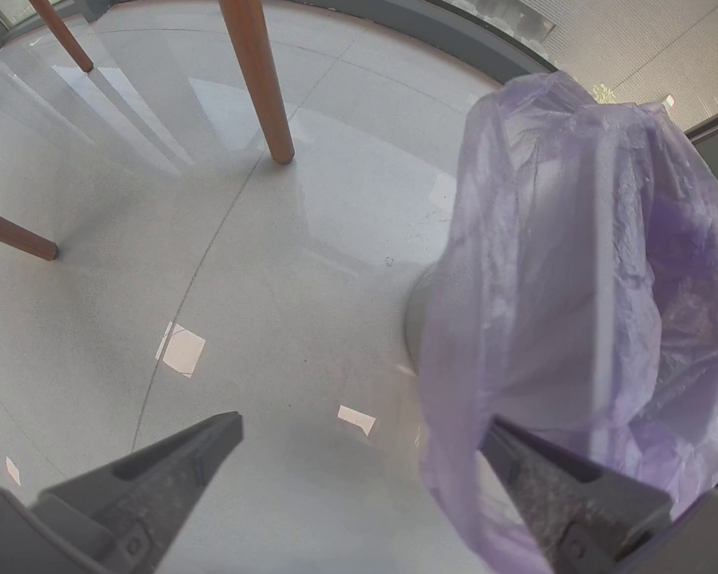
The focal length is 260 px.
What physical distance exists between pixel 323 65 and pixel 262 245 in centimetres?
29.0

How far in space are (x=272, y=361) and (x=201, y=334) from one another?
86mm

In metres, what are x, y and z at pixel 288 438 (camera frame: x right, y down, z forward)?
(-0.077, 0.168, 0.253)

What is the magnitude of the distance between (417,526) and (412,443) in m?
0.137

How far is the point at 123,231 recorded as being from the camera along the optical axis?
0.249 meters

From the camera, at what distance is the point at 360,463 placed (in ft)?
0.854

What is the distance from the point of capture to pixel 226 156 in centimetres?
27.6

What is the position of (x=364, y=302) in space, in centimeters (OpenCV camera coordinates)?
(0.7, 1.7, 28.0)

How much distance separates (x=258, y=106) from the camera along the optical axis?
19.0 centimetres

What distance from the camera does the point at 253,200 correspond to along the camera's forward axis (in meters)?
0.275

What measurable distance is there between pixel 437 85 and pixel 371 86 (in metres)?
0.107

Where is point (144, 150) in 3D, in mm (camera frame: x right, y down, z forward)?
(-293, -191, 261)

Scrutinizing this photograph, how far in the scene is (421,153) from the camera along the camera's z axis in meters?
0.310

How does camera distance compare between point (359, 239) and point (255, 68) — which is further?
point (359, 239)

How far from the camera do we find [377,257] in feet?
0.942

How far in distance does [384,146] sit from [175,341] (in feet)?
1.127

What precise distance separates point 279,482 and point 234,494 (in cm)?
6.2

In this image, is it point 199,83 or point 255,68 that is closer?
point 255,68

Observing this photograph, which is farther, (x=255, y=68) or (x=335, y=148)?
(x=335, y=148)

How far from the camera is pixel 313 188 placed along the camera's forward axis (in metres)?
0.286

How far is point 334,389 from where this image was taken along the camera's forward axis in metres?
0.266
